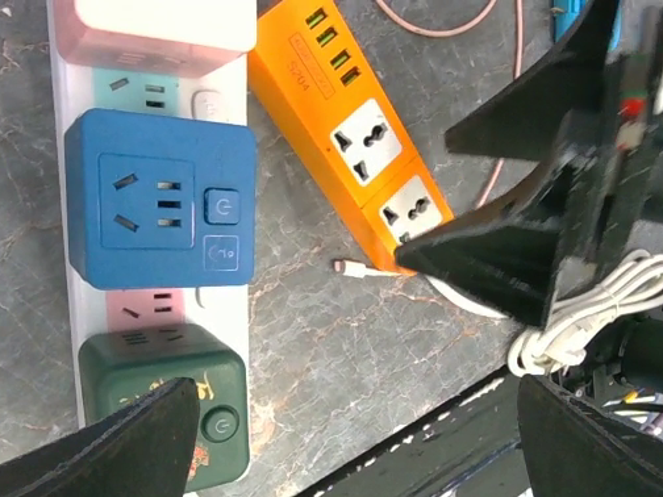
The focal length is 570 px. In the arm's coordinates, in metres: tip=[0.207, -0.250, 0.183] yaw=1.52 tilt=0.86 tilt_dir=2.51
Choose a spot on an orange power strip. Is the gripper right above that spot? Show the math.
Orange power strip: at (317, 88)
Going straight down, the gripper lands at: (193, 307)
Gap right in the image ≈ 0.066 m
Gap up in the image ≈ 0.103 m
Image right, in the arm's axes = (cos(yaw), sin(yaw)) = (cos(1.52), sin(1.52)) = (0.051, 0.999)
Image up, in the arm's axes = (-sin(yaw), cos(yaw)) = (-0.999, 0.051)
Move = gap right × image right + gap up × image up = 0.066 × (0.051, 0.999) + 0.103 × (-0.999, 0.051) = (-0.100, 0.071) m
New position = tip + move = (0.207, -0.250) + (-0.100, 0.071) = (0.107, -0.179) m
Distance to move = √((-0.100)² + 0.071²) = 0.123 m
Lined up (within 0.02 m)? 0.123 ≥ 0.02, so no
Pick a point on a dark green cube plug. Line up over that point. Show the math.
Dark green cube plug: at (130, 360)
Going straight down, the gripper lands at: (193, 307)
Gap right in the image ≈ -0.040 m
Gap up in the image ≈ -0.007 m
Image right, in the arm's axes = (cos(yaw), sin(yaw)) = (cos(1.52), sin(1.52)) = (0.051, 0.999)
Image up, in the arm's axes = (-sin(yaw), cos(yaw)) = (-0.999, 0.051)
Move = gap right × image right + gap up × image up = -0.040 × (0.051, 0.999) + (-0.007) × (-0.999, 0.051) = (0.005, -0.040) m
New position = tip + move = (0.207, -0.250) + (0.005, -0.040) = (0.212, -0.290) m
Distance to move = √(0.005² + (-0.040)²) = 0.040 m
Already lined up (within 0.02 m)? 0.040 ≥ 0.02, so no
